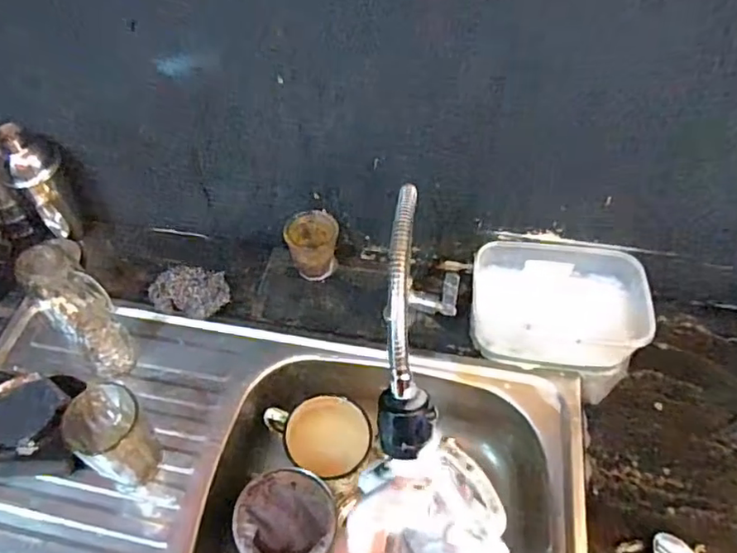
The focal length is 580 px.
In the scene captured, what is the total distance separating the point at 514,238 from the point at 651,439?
283 mm

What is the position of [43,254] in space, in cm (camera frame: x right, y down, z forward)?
(-40.8, -2.7, 70.5)

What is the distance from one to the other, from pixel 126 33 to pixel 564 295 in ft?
2.150

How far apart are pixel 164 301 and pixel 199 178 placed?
189mm

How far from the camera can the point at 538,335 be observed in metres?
0.726

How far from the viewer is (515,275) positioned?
0.790 meters

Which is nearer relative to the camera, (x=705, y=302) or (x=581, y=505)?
(x=581, y=505)

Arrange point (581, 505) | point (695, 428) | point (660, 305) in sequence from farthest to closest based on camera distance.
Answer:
point (660, 305), point (695, 428), point (581, 505)

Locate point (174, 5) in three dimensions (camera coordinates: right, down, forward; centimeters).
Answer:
(-23.4, -32.8, 69.2)

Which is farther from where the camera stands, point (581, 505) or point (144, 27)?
point (144, 27)

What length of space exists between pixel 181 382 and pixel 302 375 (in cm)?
16.2

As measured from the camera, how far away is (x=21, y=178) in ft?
2.504

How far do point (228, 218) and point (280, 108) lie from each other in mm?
194

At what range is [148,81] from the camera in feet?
2.506

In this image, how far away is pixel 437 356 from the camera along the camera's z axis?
2.531ft

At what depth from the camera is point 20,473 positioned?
2.101 feet

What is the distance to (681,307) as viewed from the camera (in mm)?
778

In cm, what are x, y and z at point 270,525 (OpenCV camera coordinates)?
(-11.2, 28.3, 65.9)

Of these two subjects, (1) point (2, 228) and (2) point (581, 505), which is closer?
(2) point (581, 505)

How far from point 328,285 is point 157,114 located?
33.7 centimetres

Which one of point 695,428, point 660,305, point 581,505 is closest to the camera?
point 581,505

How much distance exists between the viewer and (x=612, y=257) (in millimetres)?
754

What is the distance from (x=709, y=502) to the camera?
650 millimetres
